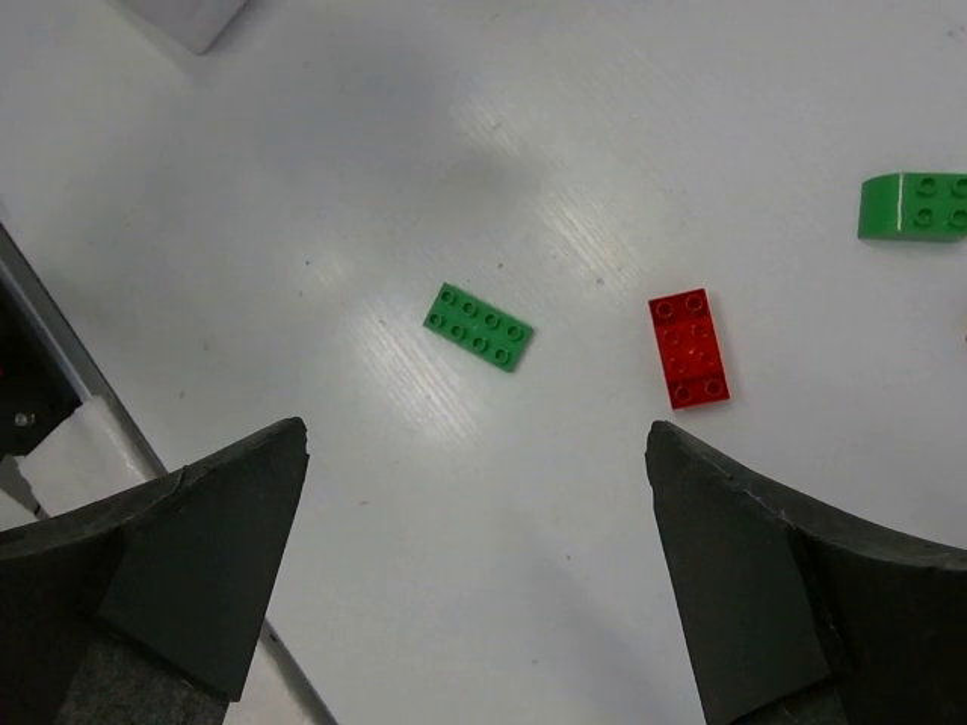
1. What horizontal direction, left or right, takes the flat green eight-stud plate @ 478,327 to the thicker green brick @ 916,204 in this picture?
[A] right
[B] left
[A] right
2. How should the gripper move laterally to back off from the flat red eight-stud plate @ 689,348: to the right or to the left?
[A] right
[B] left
[B] left
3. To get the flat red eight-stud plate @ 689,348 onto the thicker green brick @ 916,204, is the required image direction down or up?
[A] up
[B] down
[A] up
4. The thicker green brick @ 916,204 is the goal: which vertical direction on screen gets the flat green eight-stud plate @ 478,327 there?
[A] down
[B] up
[B] up
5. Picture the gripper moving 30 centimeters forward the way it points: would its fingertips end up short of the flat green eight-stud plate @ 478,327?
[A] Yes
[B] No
[B] No
